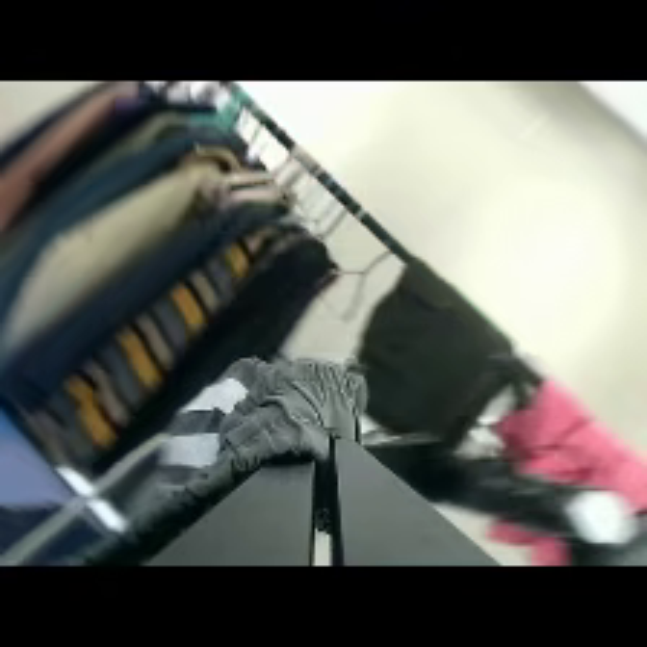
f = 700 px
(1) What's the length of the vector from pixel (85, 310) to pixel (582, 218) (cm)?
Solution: 117
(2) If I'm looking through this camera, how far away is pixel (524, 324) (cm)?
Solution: 169
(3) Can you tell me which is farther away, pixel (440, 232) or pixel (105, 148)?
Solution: pixel (440, 232)
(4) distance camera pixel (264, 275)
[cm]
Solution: 147
